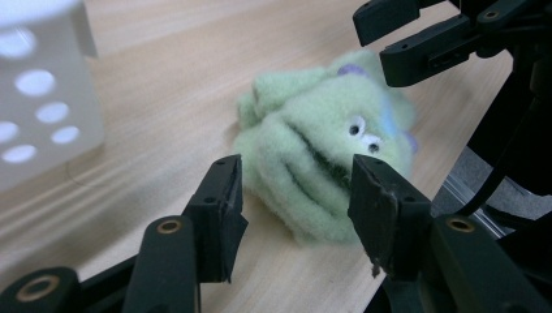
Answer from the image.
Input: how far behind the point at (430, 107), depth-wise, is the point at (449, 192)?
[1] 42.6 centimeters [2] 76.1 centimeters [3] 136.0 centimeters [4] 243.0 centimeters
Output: 2
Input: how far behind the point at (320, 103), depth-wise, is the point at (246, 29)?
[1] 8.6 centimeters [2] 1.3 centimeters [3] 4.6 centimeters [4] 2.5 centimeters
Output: 1
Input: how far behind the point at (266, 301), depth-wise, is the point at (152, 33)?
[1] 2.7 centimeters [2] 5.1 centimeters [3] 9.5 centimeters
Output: 2
